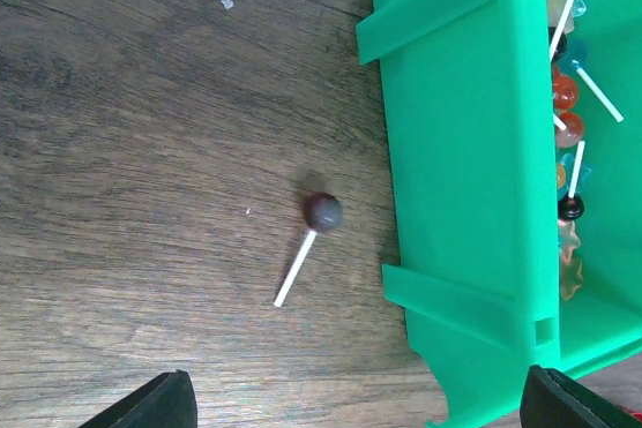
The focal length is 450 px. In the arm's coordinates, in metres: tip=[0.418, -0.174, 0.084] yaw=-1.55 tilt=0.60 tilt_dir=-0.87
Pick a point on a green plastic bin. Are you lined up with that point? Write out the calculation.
Green plastic bin: at (456, 31)
Going straight down, the gripper lands at: (261, 318)
Error right in the image ≈ 0.041 m
Error up in the image ≈ 0.088 m
Image right, in the arm's axes = (cos(yaw), sin(yaw)) = (cos(-1.55), sin(-1.55)) = (0.021, -1.000)
Image up, in the arm's axes = (-sin(yaw), cos(yaw)) = (1.000, 0.021)
Move = error right · image right + error up · image up = 0.041 · (0.021, -1.000) + 0.088 · (1.000, 0.021) = (0.089, -0.039) m
Target = tip + move = (0.418, -0.174) + (0.089, -0.039) = (0.507, -0.213) m
Distance to move = √(0.089² + (-0.039)²) = 0.097 m
Lined up (within 0.02 m)? 0.097 ≥ 0.02, so no
